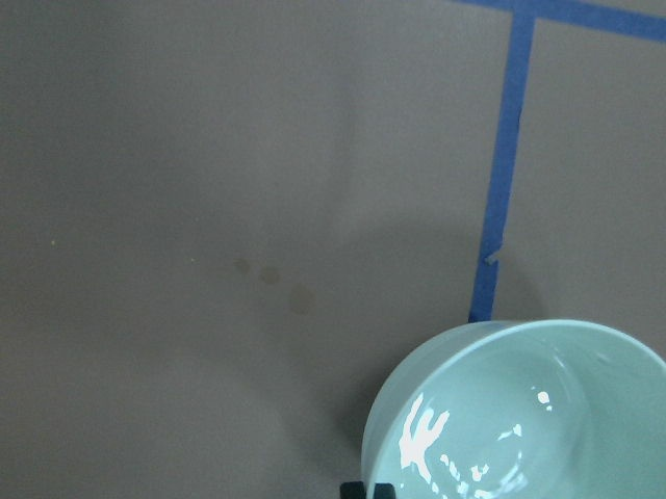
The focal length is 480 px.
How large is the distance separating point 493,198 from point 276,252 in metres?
0.101

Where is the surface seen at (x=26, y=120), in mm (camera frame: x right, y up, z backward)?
(-122, 52, -192)

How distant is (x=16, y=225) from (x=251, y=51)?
0.390ft

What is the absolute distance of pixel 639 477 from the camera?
0.196 metres

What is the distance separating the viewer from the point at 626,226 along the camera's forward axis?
0.754 feet

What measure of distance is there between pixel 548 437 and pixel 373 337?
9.3cm

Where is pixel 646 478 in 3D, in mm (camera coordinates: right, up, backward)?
(126, -92, -193)

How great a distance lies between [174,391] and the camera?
209 mm

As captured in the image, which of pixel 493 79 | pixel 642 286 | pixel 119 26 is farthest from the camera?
pixel 642 286

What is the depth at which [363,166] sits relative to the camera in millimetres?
210

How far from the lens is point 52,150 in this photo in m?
0.194

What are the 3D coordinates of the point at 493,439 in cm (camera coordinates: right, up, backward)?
(7.3, -8.6, -22.0)

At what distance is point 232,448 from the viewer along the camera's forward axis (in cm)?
21.5

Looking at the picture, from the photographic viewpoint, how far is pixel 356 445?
0.730ft

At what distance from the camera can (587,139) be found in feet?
0.729

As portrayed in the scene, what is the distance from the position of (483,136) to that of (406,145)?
3.6 centimetres

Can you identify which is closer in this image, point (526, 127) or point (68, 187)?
point (68, 187)

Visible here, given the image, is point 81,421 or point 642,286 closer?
point 81,421

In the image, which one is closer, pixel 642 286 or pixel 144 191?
pixel 144 191

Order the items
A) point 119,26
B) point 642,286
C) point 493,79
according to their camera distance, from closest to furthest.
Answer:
point 119,26 < point 493,79 < point 642,286

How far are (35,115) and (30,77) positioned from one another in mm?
15

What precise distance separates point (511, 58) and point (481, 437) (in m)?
0.170

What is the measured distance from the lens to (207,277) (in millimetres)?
206
